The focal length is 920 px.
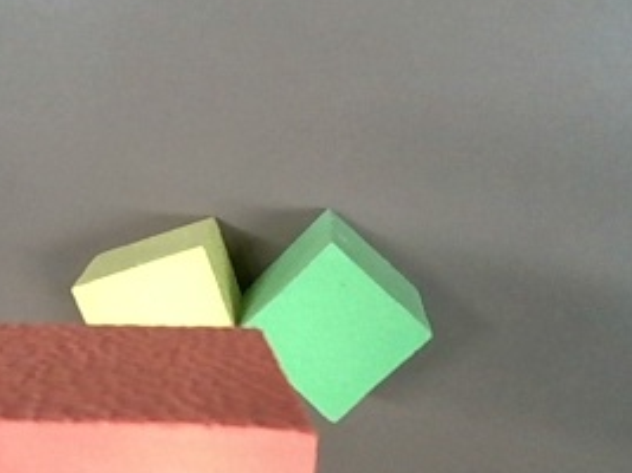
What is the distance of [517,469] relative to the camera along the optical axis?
0.486m

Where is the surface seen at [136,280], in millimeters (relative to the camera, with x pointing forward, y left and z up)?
(398, 79, -19)

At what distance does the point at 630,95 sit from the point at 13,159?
29.2 cm

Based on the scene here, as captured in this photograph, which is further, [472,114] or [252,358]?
[472,114]

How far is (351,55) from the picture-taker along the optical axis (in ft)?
1.429

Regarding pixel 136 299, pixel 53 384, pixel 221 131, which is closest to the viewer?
pixel 53 384

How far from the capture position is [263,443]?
12.0 centimetres

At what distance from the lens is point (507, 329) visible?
1.539ft

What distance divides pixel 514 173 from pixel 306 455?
0.347 m

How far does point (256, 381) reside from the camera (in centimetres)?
14.2

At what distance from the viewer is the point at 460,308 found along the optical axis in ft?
1.529

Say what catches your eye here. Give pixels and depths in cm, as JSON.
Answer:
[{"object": "salmon-red block", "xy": [88, 467], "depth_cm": 11.5}]

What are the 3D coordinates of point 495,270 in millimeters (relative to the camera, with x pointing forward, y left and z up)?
(462, -84, -17)

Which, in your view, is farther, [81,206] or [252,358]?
[81,206]

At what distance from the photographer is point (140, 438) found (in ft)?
0.381

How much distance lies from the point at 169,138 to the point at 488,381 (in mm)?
199

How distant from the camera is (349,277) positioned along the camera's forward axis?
399mm

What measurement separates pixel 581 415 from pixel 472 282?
87 millimetres
